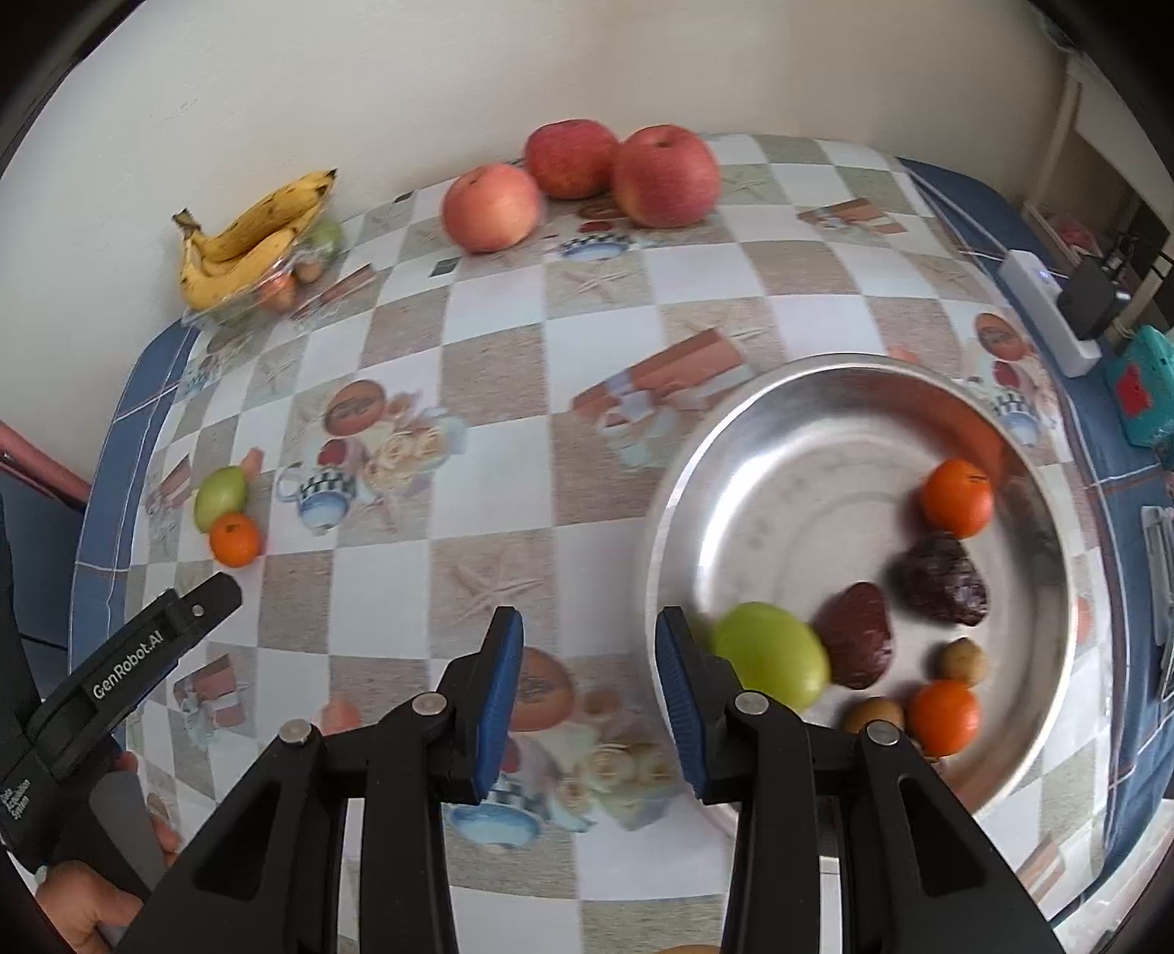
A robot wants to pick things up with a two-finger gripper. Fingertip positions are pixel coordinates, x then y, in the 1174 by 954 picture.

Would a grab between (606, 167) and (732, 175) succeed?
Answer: Yes

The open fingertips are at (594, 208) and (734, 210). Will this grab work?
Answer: No

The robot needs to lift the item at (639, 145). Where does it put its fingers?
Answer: [[602, 175], [733, 178]]

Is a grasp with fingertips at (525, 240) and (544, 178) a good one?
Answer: No

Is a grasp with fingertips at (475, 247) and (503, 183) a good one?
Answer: Yes

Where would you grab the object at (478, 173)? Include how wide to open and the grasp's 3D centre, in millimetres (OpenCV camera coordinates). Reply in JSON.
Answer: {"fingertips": [[437, 225], [549, 195]], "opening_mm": 84, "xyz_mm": [-66, -210, 266]}

